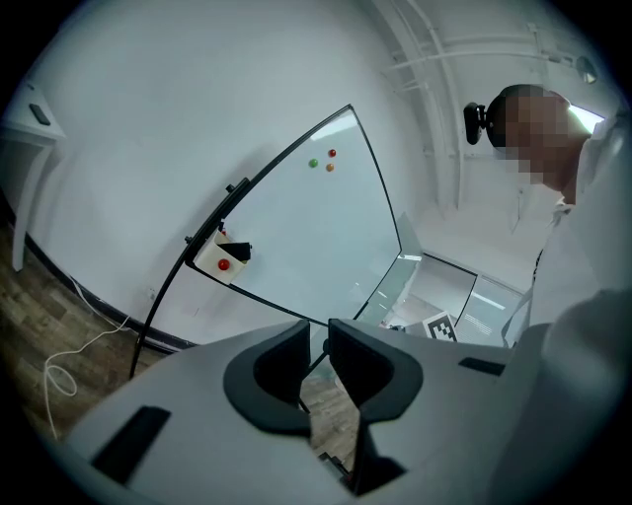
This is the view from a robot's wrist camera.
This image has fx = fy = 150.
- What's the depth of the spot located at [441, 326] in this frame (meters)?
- I'd estimate 0.160 m.
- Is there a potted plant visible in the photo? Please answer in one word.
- No
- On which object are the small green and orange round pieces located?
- They are on the whiteboard.
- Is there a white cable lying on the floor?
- Yes, a white cable is lying on the floor.
